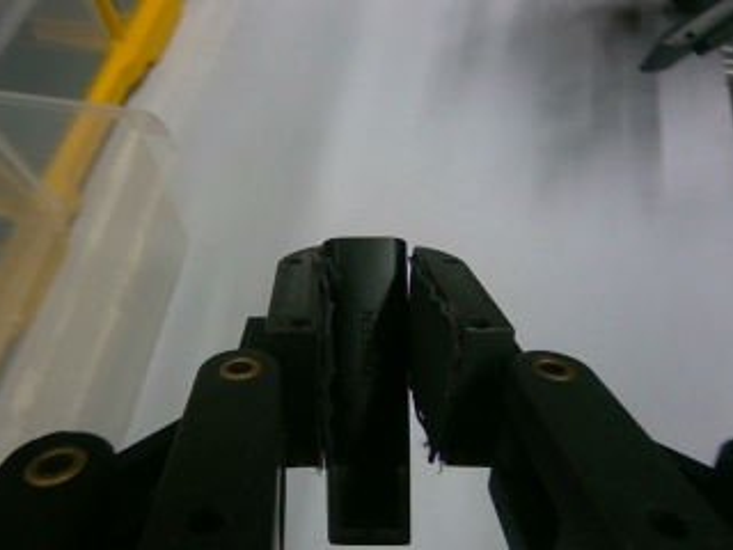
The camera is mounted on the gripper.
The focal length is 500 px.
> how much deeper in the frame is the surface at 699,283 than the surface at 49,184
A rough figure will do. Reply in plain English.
It's 5 cm deeper.
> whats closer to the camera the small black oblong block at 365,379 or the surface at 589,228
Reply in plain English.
The small black oblong block at 365,379, by the look of it.
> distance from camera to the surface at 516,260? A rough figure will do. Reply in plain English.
It's 26 cm away.
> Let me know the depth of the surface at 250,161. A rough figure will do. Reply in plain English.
28 cm or so.
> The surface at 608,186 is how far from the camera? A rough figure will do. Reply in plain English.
Approximately 29 cm.
